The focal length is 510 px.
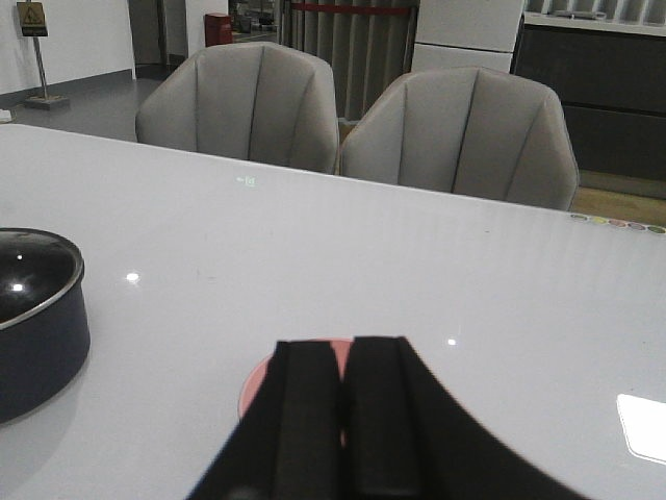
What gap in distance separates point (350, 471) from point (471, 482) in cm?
2.0

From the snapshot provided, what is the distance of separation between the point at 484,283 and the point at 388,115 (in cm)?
60.2

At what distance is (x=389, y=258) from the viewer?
2.173ft

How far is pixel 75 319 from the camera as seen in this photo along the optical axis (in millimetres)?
420

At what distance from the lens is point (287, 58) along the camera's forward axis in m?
1.213

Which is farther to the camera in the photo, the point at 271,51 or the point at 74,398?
the point at 271,51

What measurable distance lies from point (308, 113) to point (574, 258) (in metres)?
0.669

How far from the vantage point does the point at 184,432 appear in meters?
0.394

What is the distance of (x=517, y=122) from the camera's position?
1.069 m

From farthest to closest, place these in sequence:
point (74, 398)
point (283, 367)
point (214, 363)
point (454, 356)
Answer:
point (454, 356)
point (214, 363)
point (74, 398)
point (283, 367)

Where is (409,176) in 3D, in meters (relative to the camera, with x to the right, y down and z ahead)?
(0.180, -0.140, 1.162)

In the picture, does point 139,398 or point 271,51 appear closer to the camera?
point 139,398

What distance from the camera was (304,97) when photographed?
3.842 ft

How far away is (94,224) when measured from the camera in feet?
2.286

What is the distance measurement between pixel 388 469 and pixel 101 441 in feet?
1.211

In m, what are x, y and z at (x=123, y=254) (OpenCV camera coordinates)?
(-0.253, 0.020, 0.630)

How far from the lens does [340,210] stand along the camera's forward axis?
788mm

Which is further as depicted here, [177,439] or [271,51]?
[271,51]

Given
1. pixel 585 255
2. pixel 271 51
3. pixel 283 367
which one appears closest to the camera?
pixel 283 367

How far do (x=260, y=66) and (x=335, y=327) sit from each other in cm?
89.1

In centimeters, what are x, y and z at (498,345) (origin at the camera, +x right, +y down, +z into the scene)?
(17.0, 10.7, 51.7)

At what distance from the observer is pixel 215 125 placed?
125.0cm

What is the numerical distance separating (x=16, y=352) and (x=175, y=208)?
411 mm
